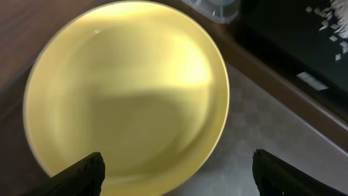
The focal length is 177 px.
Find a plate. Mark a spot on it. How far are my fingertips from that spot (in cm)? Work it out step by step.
Where the fingertips would meet: at (174, 160), depth ≈ 9.5 cm
Plate: at (126, 93), depth ≈ 17.9 cm
Ahead = object depth − fingertip depth = 17.9 − 9.5 = 8.4 cm
Right of the fingertips ≈ -4.9 cm
Down from the fingertips ≈ -3.9 cm
Distance = √(ahead² + right² + down²) = √(8.4² + (-4.9)² + (-3.9)²) = 10.5 cm
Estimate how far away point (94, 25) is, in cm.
18.0
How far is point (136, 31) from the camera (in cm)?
18.4
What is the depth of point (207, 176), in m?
0.158
